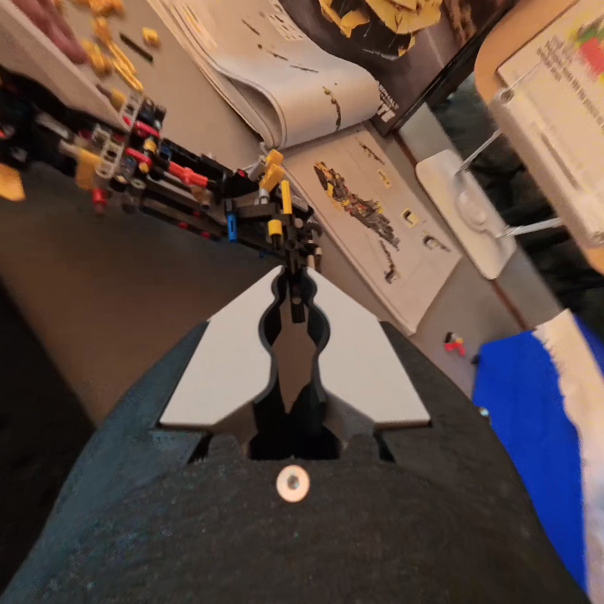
[INFO] the long lego chassis at (157, 171) distance from lens: 17cm
[INFO] the loose printed sheet at (376, 213) depth from viewpoint: 35cm
[INFO] point (404, 196) camera distance: 39cm
[INFO] the white stand at (463, 202) depth from viewpoint: 45cm
[INFO] camera range to the small sub-assembly at (282, 220): 15cm
[INFO] the grey counter at (123, 289) vs the blue tray at (532, 411) nearer: the grey counter
[INFO] direct distance the loose printed sheet at (376, 213)–the white stand at (463, 202): 21cm
[INFO] the open instruction booklet at (289, 74) distance from viewpoint: 30cm
